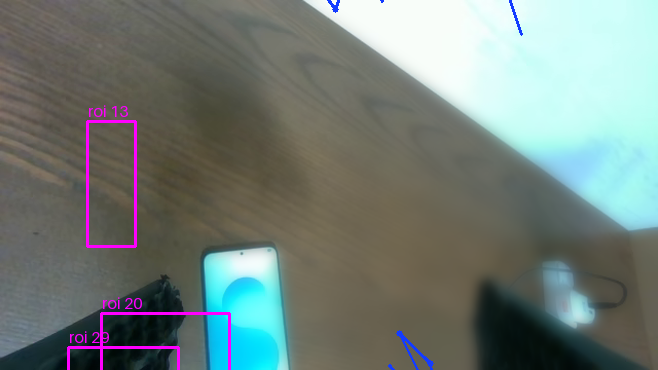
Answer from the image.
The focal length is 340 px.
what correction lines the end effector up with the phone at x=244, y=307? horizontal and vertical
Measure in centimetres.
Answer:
8.2 centimeters left / 16.9 centimeters down
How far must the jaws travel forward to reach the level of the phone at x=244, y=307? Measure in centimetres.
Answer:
15.9 centimeters
